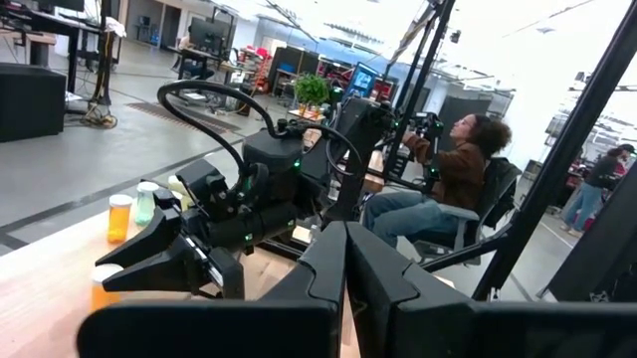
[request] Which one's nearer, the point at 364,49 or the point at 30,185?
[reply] the point at 30,185
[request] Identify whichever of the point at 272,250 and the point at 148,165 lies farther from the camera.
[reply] the point at 148,165
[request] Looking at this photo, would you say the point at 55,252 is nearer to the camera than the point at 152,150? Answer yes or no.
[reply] yes
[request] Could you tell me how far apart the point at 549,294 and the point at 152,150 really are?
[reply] 4.02 meters
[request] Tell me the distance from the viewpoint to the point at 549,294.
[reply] 2.88 meters
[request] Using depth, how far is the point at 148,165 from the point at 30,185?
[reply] 0.90 meters
